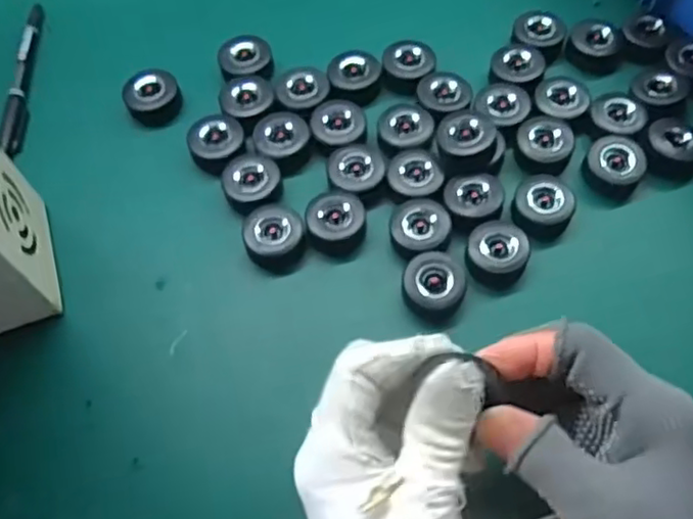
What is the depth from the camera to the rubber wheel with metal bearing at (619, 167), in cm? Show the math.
Edge pixels: (617, 135), (617, 200)
Real size across the line of sight ~ 4.3 cm
Apparent size = 200 - 135 = 65 px
Focal length ~ 680 px
Distance = focal length * real size / apparent size = 680 * 4.3 / 65 = 45.0 cm
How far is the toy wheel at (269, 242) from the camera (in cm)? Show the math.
Edge pixels: (274, 204), (274, 271)
Real size across the line of sight ~ 4.2 cm
Apparent size = 271 - 204 = 67 px
Distance = focal length * real size / apparent size = 680 * 4.2 / 67 = 42.6 cm
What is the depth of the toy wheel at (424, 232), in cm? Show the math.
Edge pixels: (389, 227), (452, 227)
Real size across the line of sight ~ 3.9 cm
Apparent size = 452 - 389 = 63 px
Distance = focal length * real size / apparent size = 680 * 3.9 / 63 = 42.1 cm
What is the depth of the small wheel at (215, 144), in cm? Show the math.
Edge pixels: (216, 114), (216, 174)
Real size across the line of sight ~ 4.0 cm
Apparent size = 174 - 114 = 60 px
Distance = focal length * real size / apparent size = 680 * 4.0 / 60 = 45.3 cm
